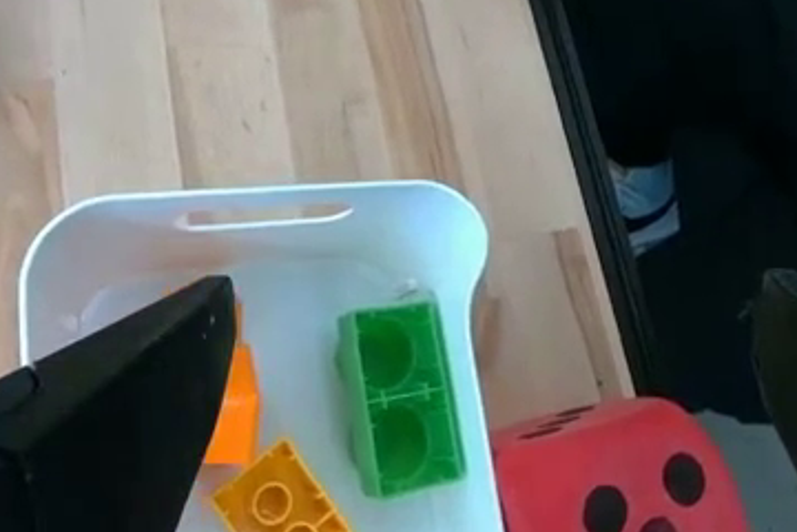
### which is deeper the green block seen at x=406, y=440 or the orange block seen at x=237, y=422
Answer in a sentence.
In terms of distance to the camera, between the green block seen at x=406, y=440 and the orange block seen at x=237, y=422 the larger belongs to the green block.

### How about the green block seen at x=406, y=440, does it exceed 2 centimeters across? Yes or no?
yes

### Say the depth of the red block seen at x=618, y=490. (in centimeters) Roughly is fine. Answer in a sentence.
Measured from the camera, the red block seen at x=618, y=490 is 23 centimeters away.

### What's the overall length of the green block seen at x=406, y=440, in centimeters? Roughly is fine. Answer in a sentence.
End to end, the green block seen at x=406, y=440 spans about 6 centimeters.

